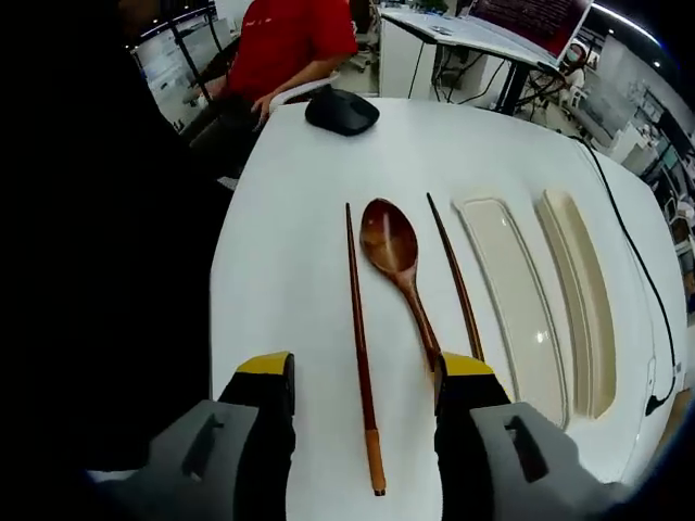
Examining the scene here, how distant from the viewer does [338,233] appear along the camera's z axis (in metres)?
0.182

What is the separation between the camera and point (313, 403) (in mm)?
128

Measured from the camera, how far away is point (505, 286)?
0.157 m

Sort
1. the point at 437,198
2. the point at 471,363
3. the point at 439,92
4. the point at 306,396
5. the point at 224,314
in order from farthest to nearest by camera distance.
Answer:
1. the point at 439,92
2. the point at 437,198
3. the point at 224,314
4. the point at 306,396
5. the point at 471,363

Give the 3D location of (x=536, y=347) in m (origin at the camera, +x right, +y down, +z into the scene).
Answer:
(0.143, 0.075, 0.132)

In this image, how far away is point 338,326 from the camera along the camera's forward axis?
151 mm

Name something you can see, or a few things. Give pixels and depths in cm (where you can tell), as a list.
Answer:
- case lid (581, 300)
- red shirt (293, 38)
- white table (282, 217): 19.2 cm
- case tray (510, 300): 15.1 cm

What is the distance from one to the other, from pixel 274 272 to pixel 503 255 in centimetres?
18.8

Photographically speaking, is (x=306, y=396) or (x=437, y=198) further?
(x=437, y=198)

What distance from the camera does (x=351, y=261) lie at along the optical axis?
17.1 cm

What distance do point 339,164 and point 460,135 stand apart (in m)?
0.160

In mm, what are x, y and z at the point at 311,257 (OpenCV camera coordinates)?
(-37, 3, 174)

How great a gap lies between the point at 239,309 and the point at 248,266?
0.037 meters

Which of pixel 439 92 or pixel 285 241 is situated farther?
pixel 439 92

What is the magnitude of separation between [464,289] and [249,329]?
6.39 inches

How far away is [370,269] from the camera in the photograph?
0.168 metres

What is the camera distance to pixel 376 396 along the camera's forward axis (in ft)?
0.424

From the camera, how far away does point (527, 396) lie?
116mm
